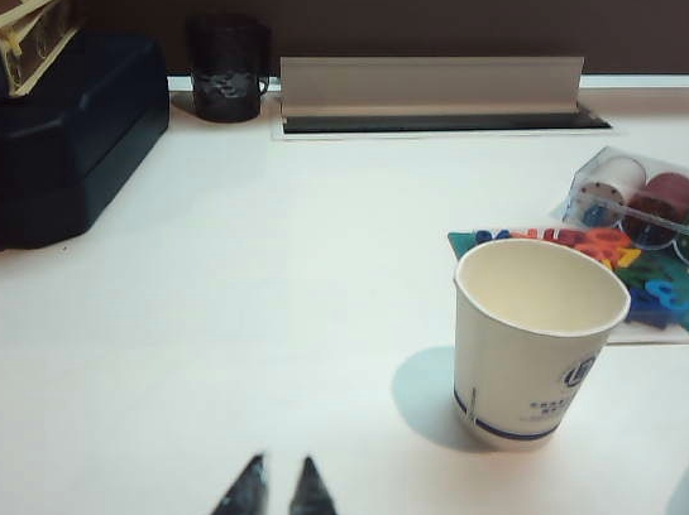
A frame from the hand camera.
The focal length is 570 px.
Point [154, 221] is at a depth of 46 centimetres.
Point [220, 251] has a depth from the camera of 42 centimetres.
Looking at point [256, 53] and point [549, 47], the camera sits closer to point [256, 53].
